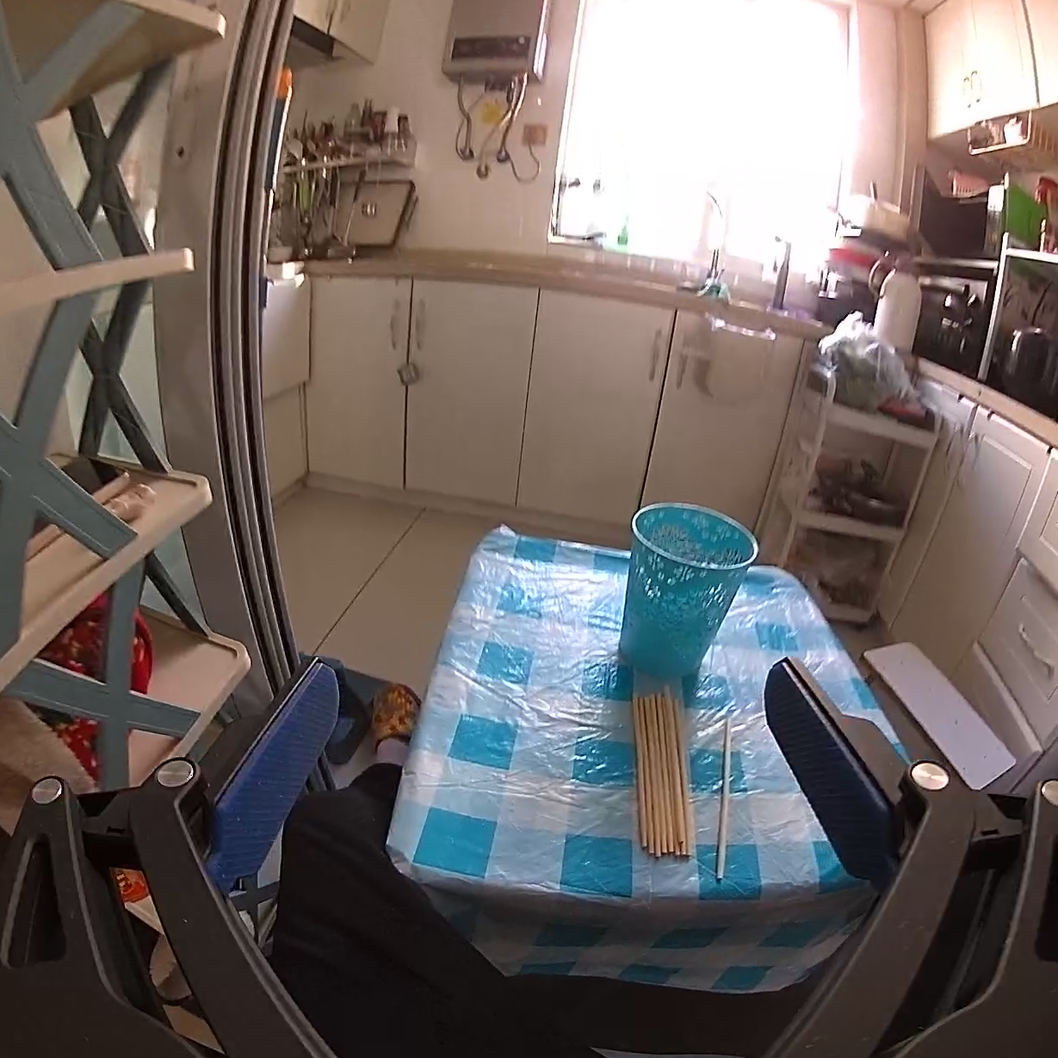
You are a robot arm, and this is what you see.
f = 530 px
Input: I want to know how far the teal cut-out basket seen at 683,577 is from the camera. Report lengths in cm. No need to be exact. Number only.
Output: 49
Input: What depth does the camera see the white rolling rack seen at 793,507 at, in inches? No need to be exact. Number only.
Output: 50
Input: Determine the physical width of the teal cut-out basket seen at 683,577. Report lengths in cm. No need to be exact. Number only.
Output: 11
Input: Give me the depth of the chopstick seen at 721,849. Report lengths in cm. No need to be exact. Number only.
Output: 36
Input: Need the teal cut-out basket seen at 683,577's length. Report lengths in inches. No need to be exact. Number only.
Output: 8
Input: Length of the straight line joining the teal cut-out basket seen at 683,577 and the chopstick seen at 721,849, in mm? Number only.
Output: 257
